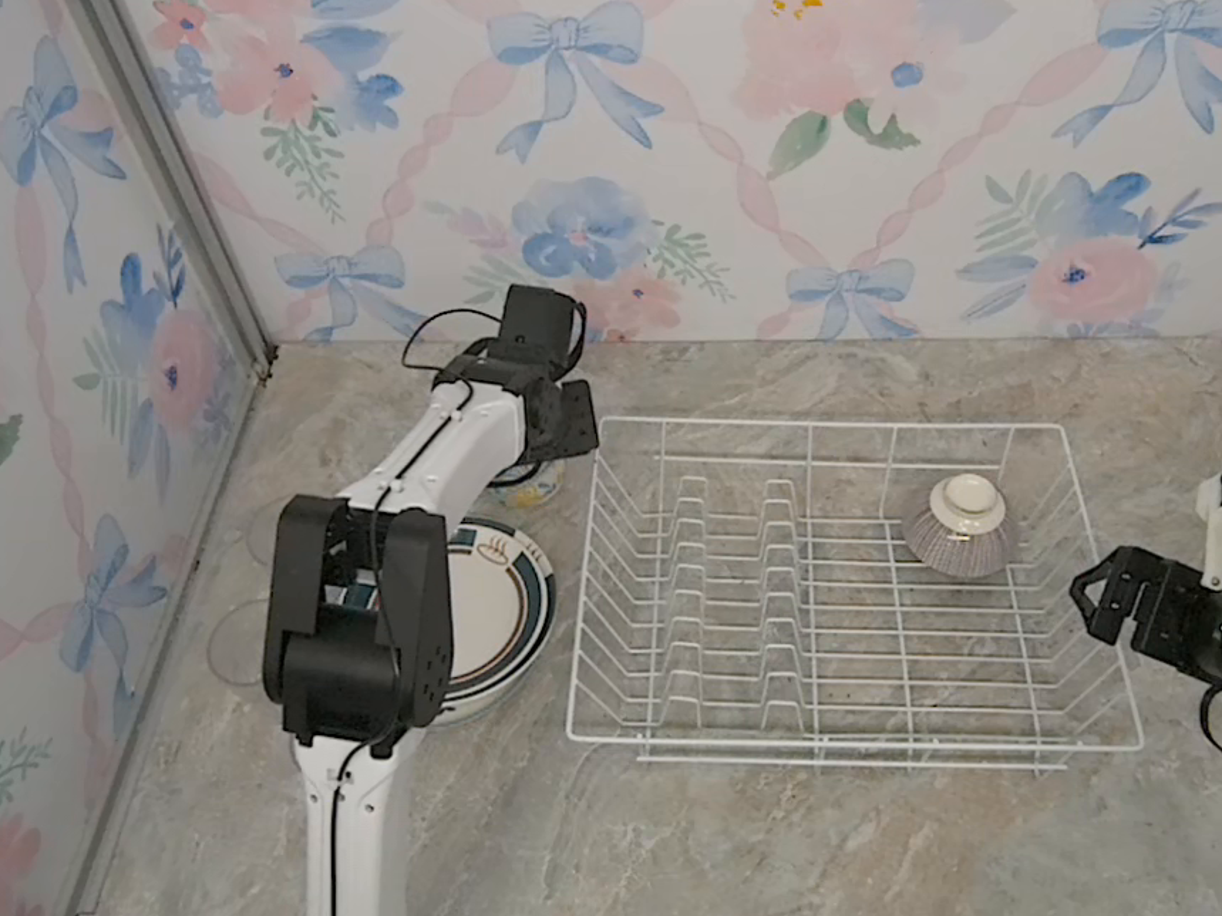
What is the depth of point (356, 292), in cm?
120.6
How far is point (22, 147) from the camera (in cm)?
84.9
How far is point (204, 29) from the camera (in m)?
0.961
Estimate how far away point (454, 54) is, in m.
0.986
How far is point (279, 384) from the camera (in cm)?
120.0
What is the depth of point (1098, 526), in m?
1.076
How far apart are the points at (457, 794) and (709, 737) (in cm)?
22.0
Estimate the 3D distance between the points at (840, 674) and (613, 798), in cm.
23.1
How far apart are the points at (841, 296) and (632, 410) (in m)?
0.273
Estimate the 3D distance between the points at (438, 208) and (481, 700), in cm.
52.0
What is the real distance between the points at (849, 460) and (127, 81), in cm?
77.6
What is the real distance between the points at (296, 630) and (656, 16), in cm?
64.3
